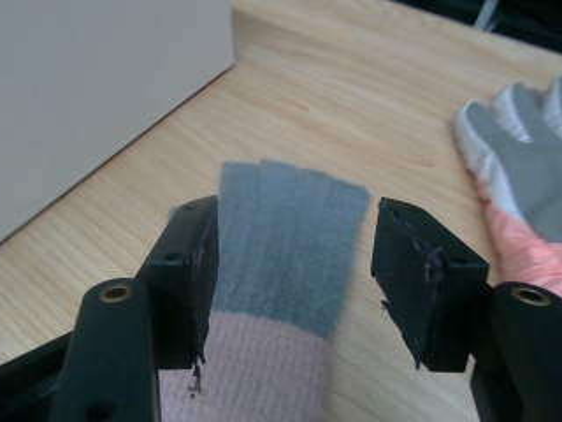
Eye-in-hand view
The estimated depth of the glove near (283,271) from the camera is twenty centimetres.
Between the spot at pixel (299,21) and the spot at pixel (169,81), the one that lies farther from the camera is the spot at pixel (299,21).
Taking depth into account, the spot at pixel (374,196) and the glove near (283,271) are eight centimetres apart.
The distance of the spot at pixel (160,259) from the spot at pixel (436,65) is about thirty-three centimetres.
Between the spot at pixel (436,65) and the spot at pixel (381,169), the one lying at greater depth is the spot at pixel (436,65).
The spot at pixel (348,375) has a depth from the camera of eighteen centimetres.
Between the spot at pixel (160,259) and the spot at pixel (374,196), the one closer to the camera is the spot at pixel (160,259).
